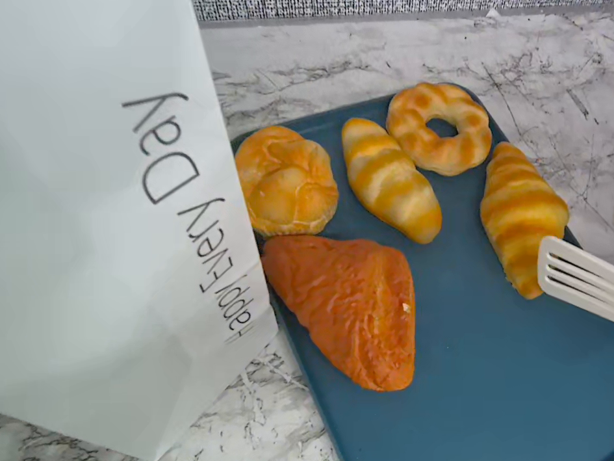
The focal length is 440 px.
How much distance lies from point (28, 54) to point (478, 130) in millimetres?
365

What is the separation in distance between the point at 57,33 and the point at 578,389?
14.18 inches

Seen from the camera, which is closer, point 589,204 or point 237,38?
point 589,204

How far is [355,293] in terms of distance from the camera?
0.31 meters

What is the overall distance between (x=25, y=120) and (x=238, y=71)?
14.83 inches

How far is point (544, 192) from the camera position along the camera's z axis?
0.34m

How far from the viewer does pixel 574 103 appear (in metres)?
0.46

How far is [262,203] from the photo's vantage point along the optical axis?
0.36 m

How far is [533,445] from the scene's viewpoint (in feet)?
0.93

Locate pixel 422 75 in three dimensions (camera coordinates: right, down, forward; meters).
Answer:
(0.131, -0.162, 0.488)

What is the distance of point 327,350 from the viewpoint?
31.2 centimetres

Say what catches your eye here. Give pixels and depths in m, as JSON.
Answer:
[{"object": "round roll", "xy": [286, 181], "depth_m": 0.355}]

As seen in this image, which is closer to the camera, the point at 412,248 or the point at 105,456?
the point at 105,456

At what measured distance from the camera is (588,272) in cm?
24.5

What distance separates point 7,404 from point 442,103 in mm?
385

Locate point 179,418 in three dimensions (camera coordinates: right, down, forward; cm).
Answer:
(-7.7, 11.4, 30.5)

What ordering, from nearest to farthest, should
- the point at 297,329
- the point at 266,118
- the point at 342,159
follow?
the point at 297,329 → the point at 342,159 → the point at 266,118

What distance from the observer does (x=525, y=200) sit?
33.8 cm
